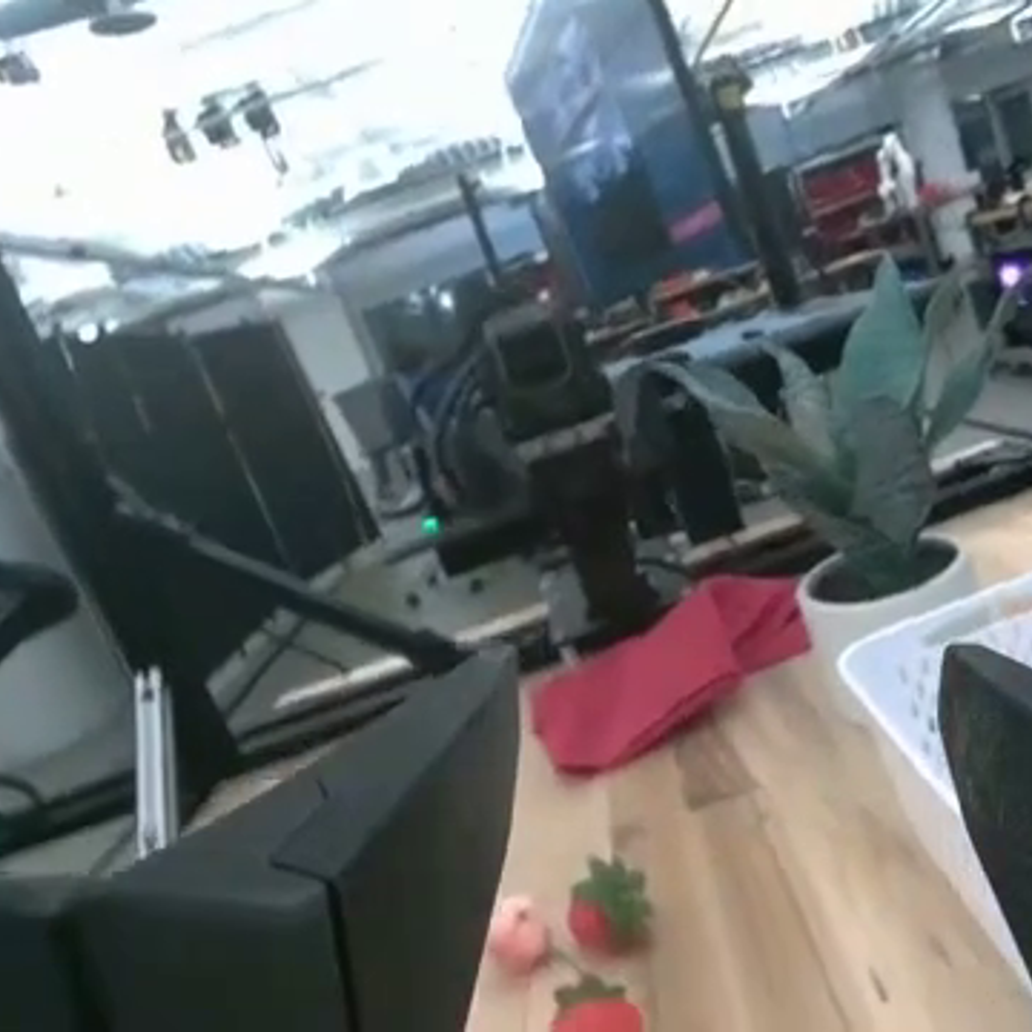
How far should the jaws open to grab the red toy strawberry located at [612, 907]? Use inches.
About 1.3 inches.
